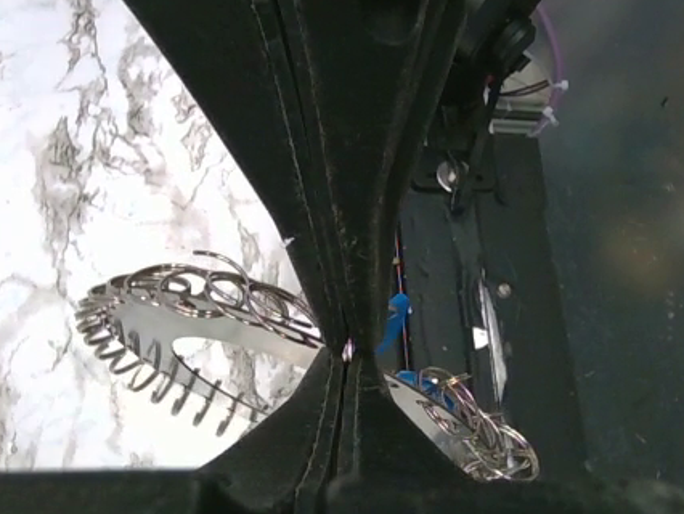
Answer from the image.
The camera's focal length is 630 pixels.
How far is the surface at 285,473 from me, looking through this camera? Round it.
8 centimetres
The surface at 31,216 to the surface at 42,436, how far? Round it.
15 centimetres
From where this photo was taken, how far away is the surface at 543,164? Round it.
52 centimetres
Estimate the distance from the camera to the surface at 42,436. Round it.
39 centimetres
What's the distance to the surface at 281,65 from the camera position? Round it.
9 centimetres
